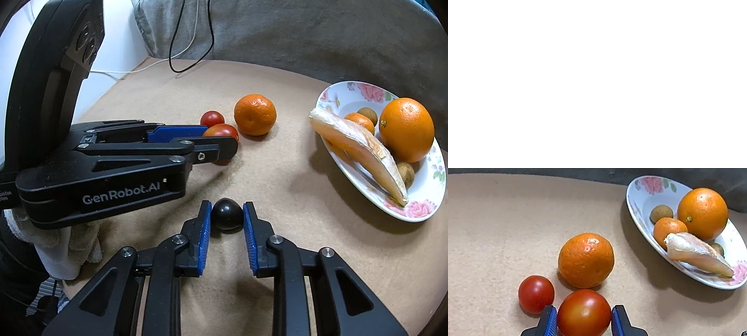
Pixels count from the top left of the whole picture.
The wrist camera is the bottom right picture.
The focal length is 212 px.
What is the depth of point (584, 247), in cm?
14.2
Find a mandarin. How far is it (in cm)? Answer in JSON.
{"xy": [586, 259], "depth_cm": 14.0}
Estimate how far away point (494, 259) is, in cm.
15.4
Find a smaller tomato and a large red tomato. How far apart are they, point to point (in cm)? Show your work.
Smaller tomato: at (536, 294), depth ≈ 12.6 cm
Large red tomato: at (583, 315), depth ≈ 11.6 cm
Difference in the image plane ≈ 3.1 cm
Depth difference = 12.6 - 11.6 = 1.0 cm
Distance = sqrt(difference in the image plane^2 + depth difference^2) = sqrt(3.1^2 + 1.0^2) = 3.3 cm
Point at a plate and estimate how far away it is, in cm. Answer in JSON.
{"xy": [640, 207], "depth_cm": 22.7}
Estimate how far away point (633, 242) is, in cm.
21.3
